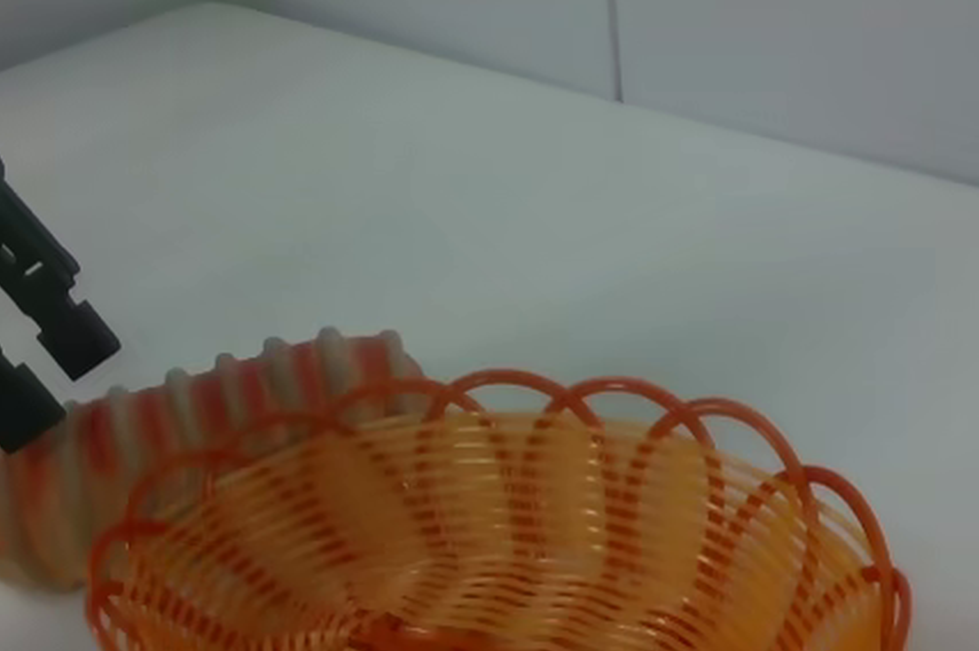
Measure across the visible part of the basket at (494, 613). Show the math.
Physical span ≈ 18.6 cm
Edges: (90, 579), (909, 634)
Apparent span = √((909 − 90)² + (634 − 579)²) = 821 px
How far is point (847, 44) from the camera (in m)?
0.544
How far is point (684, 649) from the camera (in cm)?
33.3
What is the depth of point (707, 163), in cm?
58.9
